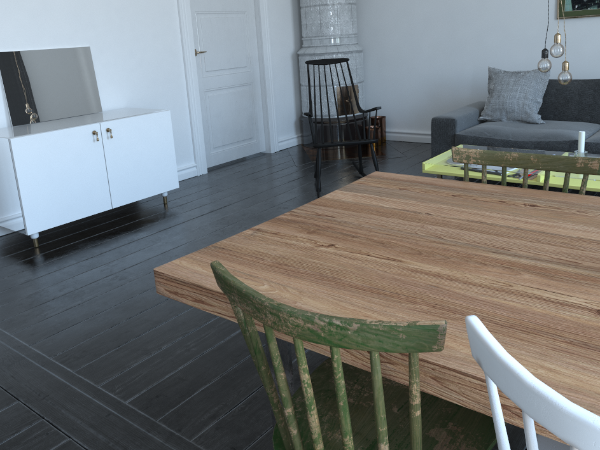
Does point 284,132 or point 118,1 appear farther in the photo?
point 284,132

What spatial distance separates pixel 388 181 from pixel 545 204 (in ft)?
1.72

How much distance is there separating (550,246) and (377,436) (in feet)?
2.15

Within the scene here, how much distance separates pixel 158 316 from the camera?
2.67 metres

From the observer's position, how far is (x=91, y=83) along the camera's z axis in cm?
421

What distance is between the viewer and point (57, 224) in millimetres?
3660

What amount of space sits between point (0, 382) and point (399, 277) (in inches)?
70.0

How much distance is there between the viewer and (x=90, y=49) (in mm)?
4179

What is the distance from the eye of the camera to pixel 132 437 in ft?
6.19

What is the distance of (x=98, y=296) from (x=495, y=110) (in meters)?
3.51

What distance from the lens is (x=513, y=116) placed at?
4.64m

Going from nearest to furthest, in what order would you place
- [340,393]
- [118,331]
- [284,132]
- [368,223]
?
[340,393], [368,223], [118,331], [284,132]

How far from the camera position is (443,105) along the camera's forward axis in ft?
18.8

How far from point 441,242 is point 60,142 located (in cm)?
294

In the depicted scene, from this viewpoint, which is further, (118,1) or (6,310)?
(118,1)

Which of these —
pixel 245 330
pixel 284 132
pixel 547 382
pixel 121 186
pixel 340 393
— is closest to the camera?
pixel 547 382

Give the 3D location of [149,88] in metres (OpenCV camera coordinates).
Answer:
(-1.28, -1.15, 4.67)

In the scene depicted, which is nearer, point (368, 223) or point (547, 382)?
point (547, 382)

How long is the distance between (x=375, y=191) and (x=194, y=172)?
11.8ft

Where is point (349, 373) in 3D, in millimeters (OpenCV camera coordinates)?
(118, 349, 1371)

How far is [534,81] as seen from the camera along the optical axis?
459cm

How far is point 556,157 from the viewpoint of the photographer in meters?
1.72

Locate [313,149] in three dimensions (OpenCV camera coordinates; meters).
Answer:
(0.15, -0.82, 6.04)
